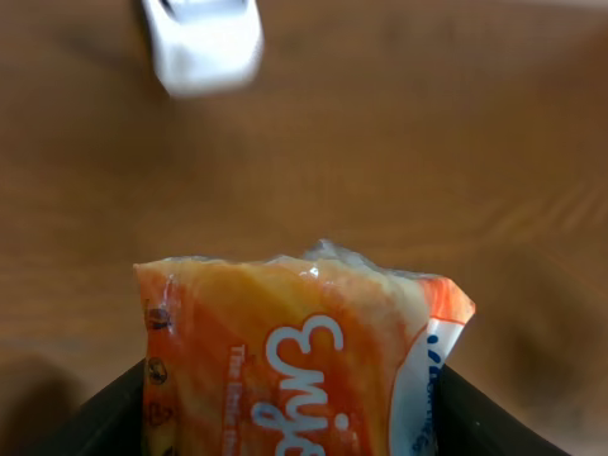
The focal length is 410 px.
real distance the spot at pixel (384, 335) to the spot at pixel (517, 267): 44 cm
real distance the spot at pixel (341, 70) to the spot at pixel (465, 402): 41 cm
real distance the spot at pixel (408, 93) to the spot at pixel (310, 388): 45 cm
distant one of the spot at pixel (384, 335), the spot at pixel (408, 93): the spot at pixel (408, 93)
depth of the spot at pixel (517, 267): 46 cm
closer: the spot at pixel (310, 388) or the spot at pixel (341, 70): the spot at pixel (310, 388)
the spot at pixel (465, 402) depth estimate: 7 cm
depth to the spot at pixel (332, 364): 7 cm
